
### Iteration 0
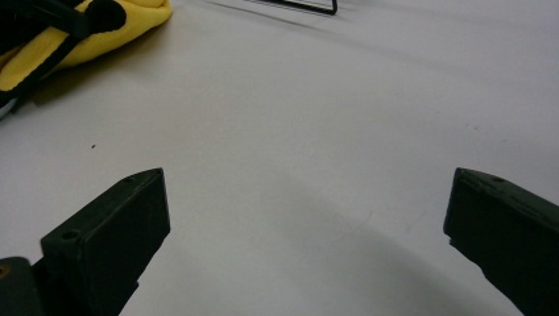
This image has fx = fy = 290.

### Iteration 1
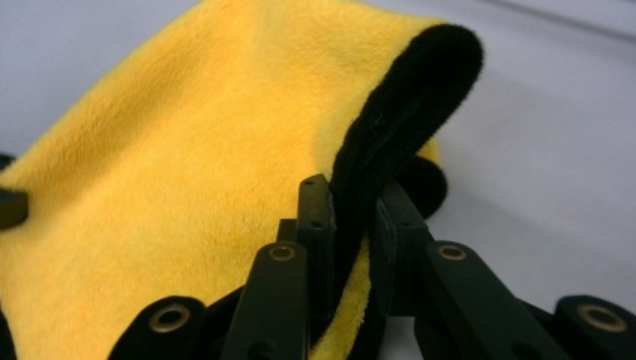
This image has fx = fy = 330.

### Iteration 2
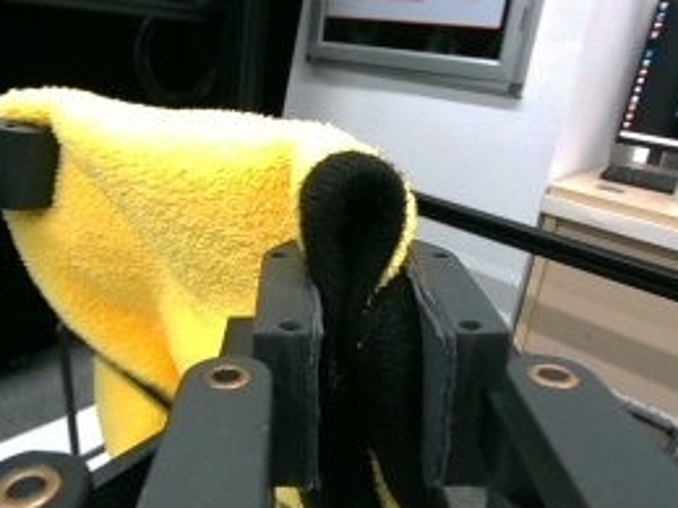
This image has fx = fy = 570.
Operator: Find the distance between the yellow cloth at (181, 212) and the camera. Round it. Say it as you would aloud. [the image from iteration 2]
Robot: thirteen centimetres
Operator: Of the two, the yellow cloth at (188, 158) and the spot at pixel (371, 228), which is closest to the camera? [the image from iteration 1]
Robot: the spot at pixel (371, 228)
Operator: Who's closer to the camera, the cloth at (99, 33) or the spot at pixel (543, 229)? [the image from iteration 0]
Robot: the spot at pixel (543, 229)
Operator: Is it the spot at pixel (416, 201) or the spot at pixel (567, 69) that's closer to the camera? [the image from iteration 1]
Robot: the spot at pixel (416, 201)
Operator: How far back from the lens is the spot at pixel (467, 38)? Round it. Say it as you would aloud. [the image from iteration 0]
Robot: twenty-one centimetres
